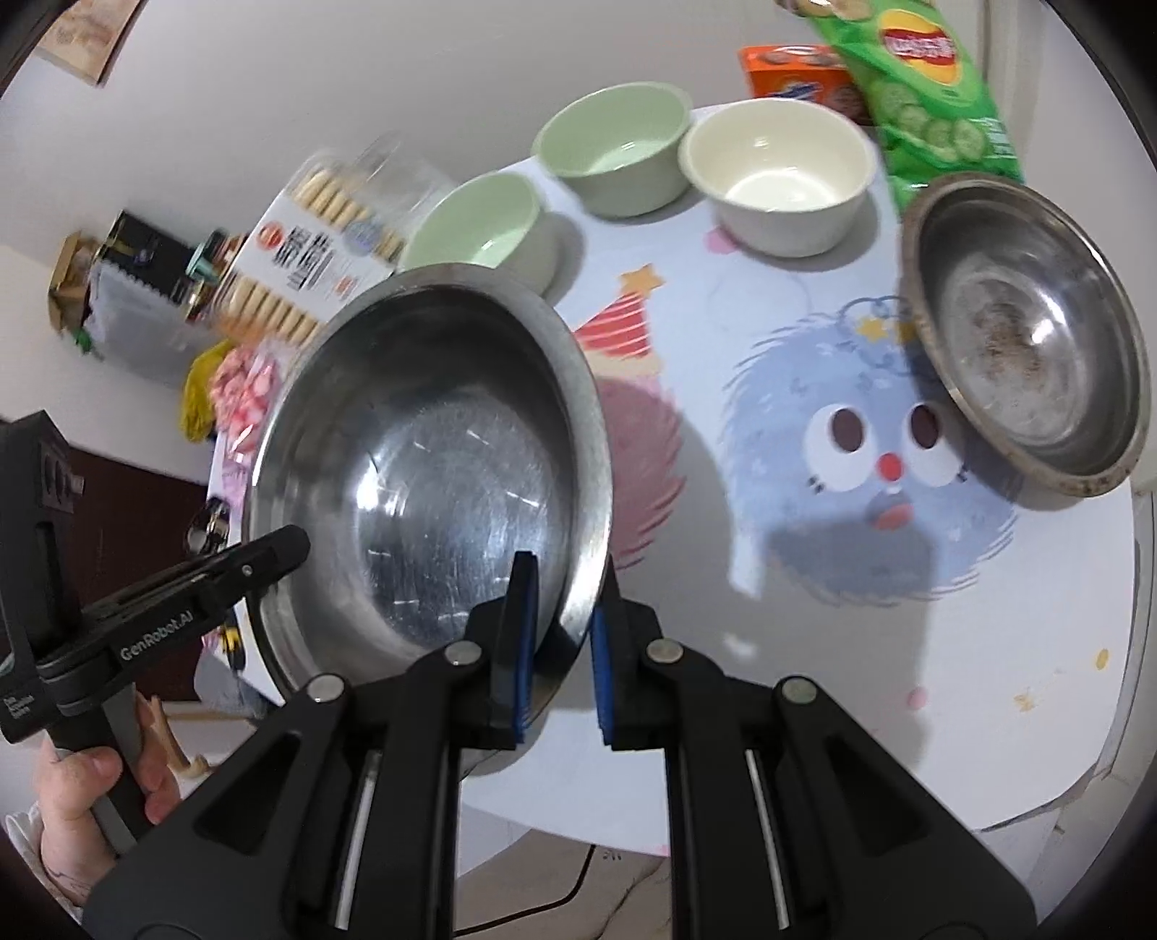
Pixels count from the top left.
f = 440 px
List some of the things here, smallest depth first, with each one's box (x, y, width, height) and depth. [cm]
white bowl: [680, 98, 199, 159]; 23.1 cm
light green bowl: [534, 82, 157, 136]; 29.6 cm
light green bowl: [398, 172, 161, 122]; 31.2 cm
plastic cookie package: [213, 135, 240, 212]; 33.8 cm

